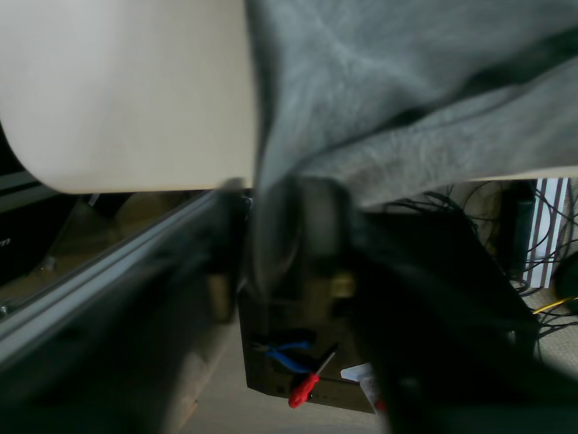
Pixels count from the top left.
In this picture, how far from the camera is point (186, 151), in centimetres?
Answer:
Around 23.0 centimetres.
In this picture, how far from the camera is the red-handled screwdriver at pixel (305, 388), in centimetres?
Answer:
Around 61.6 centimetres.
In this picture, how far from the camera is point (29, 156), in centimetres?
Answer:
Around 25.6 centimetres.
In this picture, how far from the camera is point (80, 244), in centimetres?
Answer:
Around 139.5 centimetres.
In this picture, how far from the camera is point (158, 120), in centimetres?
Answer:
Around 22.7 centimetres.
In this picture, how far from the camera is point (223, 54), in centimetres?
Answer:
Around 20.4 centimetres.
